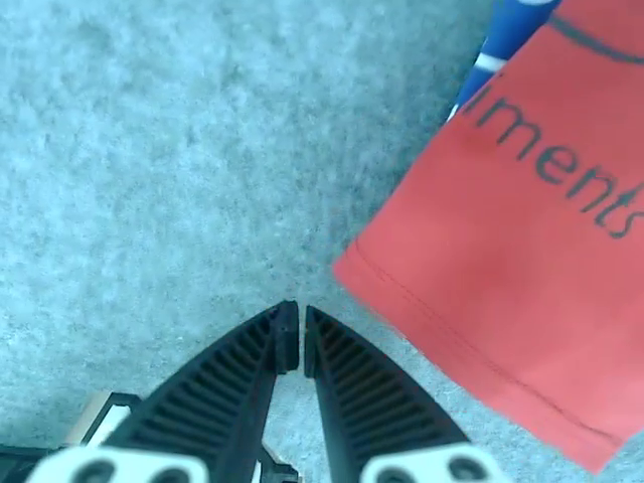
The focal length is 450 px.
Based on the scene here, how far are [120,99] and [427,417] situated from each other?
177 mm

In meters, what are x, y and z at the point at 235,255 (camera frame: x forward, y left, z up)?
(0.223, 0.047, -0.006)

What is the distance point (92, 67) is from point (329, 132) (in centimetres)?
10.1

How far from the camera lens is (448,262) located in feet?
0.539

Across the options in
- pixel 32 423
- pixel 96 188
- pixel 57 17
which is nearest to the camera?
pixel 57 17

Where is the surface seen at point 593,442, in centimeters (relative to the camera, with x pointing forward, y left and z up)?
(18.2, -10.5, -8.0)

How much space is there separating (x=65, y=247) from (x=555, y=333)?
0.221 metres

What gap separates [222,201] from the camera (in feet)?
0.691

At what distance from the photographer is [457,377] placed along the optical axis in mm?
175

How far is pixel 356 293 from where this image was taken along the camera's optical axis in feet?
0.590

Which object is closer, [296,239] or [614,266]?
[614,266]

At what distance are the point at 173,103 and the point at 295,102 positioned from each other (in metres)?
0.052

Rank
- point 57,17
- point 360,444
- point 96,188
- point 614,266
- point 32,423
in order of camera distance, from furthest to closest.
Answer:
point 32,423 → point 96,188 → point 57,17 → point 614,266 → point 360,444

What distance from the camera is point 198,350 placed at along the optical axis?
0.249 meters

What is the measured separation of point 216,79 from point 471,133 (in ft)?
0.346

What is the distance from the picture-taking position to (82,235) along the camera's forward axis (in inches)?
8.65

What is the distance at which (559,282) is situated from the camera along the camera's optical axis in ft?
0.515

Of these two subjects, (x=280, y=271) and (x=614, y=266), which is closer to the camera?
(x=614, y=266)

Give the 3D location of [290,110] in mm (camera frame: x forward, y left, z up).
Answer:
(193, 18, 56)

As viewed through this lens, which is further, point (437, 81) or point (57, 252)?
point (57, 252)

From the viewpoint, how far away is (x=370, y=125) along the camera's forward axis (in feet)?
0.639

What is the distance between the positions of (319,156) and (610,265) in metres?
0.119

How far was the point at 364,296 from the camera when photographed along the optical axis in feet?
0.587
